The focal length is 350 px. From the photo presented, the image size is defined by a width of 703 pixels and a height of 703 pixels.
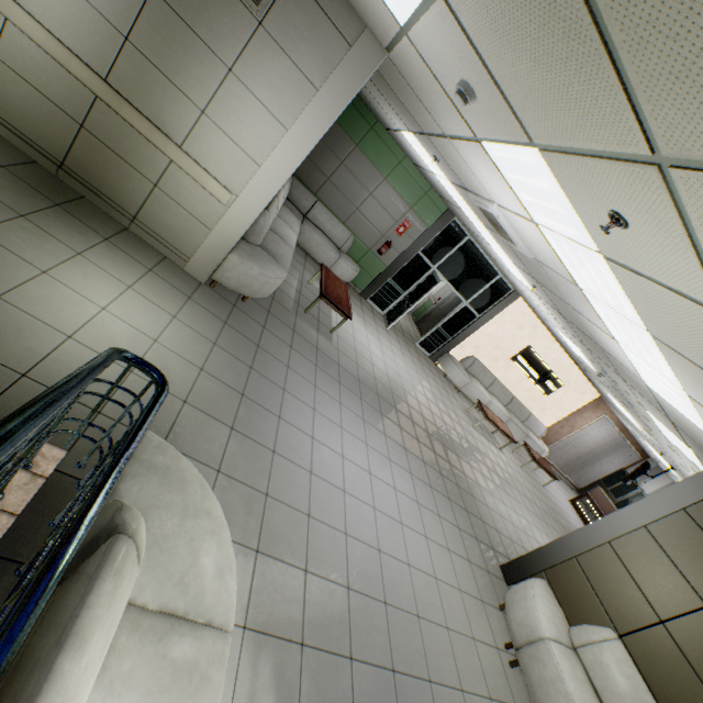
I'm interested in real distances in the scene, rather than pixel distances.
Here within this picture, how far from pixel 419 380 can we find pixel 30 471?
8063 mm

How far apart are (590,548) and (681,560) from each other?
964mm

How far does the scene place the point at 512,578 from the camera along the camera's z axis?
541cm

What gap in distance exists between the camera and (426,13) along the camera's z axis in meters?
2.12

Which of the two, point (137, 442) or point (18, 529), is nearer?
point (137, 442)

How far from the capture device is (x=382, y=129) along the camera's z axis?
811cm

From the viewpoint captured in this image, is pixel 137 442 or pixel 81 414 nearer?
pixel 137 442

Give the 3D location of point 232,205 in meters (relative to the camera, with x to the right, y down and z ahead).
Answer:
(-1.40, -1.71, 4.14)

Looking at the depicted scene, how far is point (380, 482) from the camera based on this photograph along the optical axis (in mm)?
4676

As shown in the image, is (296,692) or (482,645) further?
(482,645)

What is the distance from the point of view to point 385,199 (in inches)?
352

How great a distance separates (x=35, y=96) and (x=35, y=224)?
144 centimetres

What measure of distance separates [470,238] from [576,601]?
8091 mm

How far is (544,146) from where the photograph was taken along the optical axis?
7.04 ft

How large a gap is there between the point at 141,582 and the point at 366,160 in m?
8.97

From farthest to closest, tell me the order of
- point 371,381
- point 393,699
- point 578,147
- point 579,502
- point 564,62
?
point 579,502 > point 371,381 > point 393,699 > point 578,147 > point 564,62

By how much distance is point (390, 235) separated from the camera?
945 centimetres

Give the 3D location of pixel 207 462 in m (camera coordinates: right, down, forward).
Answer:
(-1.21, 0.93, 2.94)

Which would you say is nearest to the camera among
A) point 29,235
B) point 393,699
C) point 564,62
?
point 564,62

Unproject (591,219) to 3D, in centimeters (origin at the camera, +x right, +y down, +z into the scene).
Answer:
(158, -87, 231)

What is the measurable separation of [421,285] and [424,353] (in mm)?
2486

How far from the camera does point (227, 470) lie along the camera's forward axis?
9.98 feet

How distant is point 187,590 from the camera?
167cm
